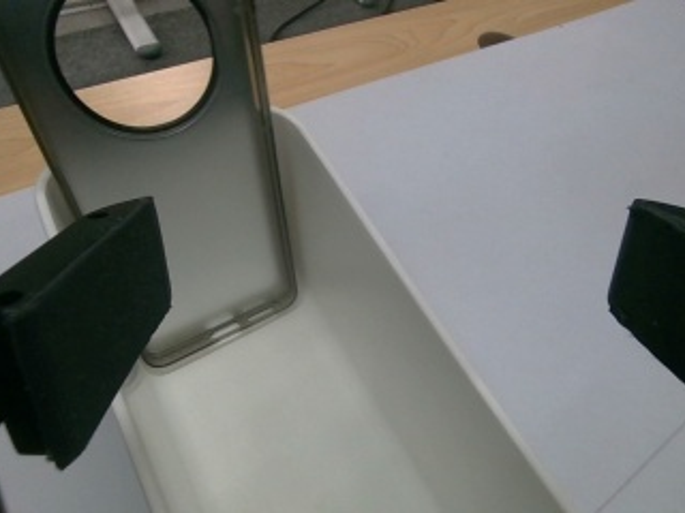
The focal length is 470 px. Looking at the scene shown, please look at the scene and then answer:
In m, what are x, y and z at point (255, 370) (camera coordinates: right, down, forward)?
(-0.042, 0.055, 0.225)

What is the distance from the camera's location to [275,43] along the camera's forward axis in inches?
15.91

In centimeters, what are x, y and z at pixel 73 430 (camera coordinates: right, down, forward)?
(-3.7, 2.4, 6.6)

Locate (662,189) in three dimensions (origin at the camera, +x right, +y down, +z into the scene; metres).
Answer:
(0.239, -0.050, 0.335)

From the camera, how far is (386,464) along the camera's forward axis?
0.21m

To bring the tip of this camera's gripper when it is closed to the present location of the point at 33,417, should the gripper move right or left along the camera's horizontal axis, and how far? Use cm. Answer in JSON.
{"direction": "left", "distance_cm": 4.9}

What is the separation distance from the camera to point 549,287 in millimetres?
276

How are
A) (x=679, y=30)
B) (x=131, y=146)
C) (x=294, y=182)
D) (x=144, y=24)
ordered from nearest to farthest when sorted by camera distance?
(x=131, y=146) < (x=294, y=182) < (x=679, y=30) < (x=144, y=24)

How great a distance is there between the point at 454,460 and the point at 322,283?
0.10m

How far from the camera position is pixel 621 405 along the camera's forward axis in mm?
241

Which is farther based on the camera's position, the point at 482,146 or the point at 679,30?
the point at 679,30

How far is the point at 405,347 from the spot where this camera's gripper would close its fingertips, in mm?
73

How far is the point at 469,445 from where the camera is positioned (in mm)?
156

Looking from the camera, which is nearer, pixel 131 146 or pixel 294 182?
pixel 131 146

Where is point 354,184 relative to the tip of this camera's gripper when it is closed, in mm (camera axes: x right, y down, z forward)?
(-1, -42, 193)

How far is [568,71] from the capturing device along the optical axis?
402mm

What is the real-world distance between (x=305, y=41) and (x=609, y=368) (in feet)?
1.15

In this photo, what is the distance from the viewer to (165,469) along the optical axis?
0.654 ft

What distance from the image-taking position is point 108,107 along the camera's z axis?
339 mm

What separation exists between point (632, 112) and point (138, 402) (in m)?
0.42

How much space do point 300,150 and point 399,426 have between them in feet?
0.42

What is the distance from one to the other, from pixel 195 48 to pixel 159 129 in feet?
4.58

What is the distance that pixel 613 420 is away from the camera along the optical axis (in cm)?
23.6

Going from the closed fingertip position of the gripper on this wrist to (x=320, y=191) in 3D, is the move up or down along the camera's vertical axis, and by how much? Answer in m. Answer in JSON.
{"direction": "up", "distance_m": 0.022}

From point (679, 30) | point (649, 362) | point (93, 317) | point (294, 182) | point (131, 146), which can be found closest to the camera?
point (93, 317)

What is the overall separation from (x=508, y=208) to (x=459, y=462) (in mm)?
187

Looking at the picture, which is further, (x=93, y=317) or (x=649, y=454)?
(x=649, y=454)
